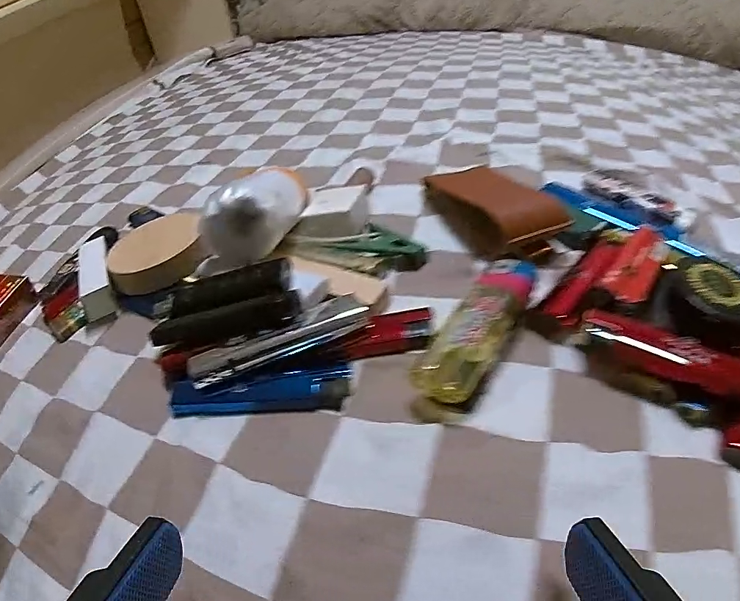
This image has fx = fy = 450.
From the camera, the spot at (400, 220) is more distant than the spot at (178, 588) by 0.159 meters.
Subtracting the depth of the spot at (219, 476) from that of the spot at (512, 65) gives 0.395 meters.
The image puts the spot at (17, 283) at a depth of 0.249 meters.
